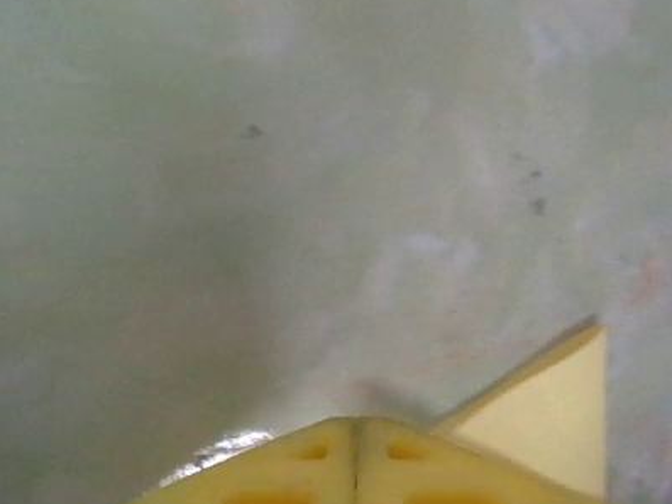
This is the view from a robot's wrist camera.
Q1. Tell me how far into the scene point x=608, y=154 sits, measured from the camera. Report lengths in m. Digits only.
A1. 0.14

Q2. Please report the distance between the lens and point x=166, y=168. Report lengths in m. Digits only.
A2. 0.08

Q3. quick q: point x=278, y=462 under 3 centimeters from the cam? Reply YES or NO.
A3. NO

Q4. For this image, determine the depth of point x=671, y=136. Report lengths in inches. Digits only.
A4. 6

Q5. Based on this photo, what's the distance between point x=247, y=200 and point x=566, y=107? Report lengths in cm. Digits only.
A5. 7

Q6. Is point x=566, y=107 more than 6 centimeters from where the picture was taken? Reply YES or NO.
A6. YES

